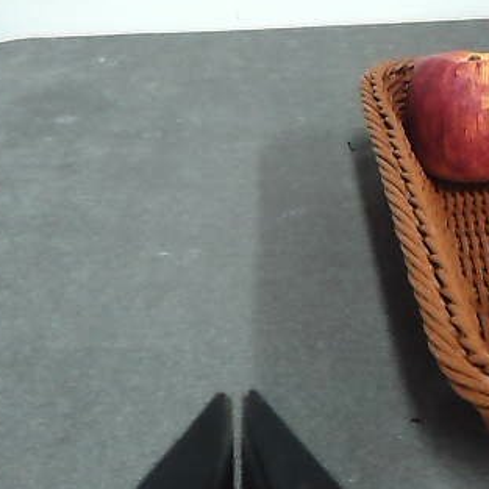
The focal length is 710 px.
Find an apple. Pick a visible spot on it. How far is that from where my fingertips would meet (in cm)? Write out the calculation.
Where the fingertips would meet: at (244, 413), depth ~ 12.3 cm
Apple: at (471, 116), depth ~ 36.2 cm
Forward = object depth - fingertip depth = 36.2 - 12.3 = 23.9 cm
Right of the fingertips ~ 11.7 cm
Down from the fingertips ~ -9.4 cm
Total distance = sqrt(forward**2 + right**2 + down**2) = sqrt(23.9**2 + 11.7**2 + (-9.4)**2) = 28.2 cm
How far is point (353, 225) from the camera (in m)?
0.387
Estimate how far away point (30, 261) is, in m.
0.371
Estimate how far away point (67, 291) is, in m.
0.348
